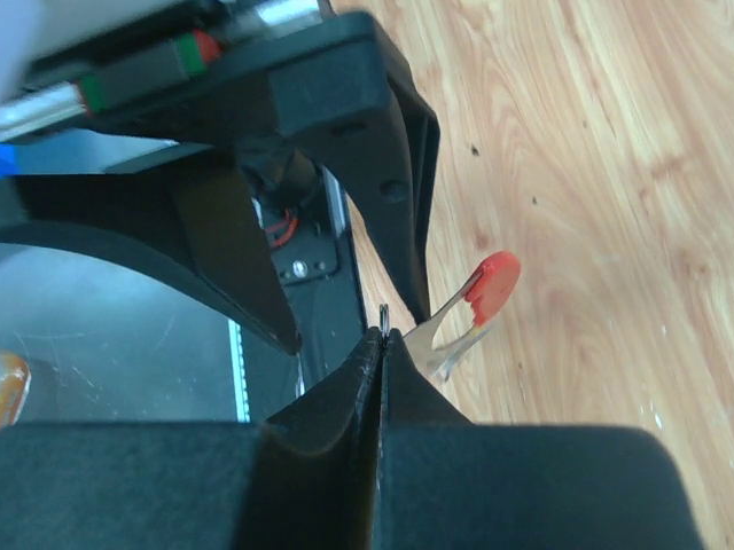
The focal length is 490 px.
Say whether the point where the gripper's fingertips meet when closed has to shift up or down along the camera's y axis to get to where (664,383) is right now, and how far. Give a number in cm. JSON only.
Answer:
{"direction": "down", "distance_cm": 6.5}

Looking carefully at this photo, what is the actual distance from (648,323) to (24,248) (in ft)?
2.12

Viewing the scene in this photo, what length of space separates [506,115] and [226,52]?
40.4 cm

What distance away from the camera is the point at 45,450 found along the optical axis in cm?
3.4

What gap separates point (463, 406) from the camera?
0.40 meters

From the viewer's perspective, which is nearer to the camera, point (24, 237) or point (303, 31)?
point (303, 31)

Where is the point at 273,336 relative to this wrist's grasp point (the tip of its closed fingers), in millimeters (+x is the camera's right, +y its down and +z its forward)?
(-40, 5, 41)

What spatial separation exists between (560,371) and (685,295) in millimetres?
116

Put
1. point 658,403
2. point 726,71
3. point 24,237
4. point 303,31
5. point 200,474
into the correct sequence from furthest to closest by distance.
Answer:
point 726,71
point 658,403
point 24,237
point 303,31
point 200,474

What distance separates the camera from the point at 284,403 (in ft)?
1.45

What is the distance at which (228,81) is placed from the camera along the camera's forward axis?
9.5 centimetres

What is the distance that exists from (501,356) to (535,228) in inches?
4.53

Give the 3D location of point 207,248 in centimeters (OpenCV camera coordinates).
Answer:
(-5.1, -0.9, 16.3)

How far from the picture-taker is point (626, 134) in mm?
416

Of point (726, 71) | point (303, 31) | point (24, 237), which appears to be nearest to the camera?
point (303, 31)

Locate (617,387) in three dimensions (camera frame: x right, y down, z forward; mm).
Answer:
(196, 88, 371)

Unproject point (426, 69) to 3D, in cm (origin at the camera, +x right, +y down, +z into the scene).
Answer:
(6.0, -20.7, 49.0)

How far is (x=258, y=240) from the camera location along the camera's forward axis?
0.20 meters

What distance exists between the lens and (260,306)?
185 millimetres

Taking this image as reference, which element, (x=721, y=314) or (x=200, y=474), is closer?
(x=200, y=474)

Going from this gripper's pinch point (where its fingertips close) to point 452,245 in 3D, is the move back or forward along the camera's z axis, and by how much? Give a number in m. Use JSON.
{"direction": "forward", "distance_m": 0.288}

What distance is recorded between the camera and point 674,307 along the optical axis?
372 millimetres

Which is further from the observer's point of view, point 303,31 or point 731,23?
point 731,23

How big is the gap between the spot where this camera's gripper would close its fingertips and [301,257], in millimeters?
330

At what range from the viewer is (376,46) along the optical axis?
0.296 ft

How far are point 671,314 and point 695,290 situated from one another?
27 millimetres
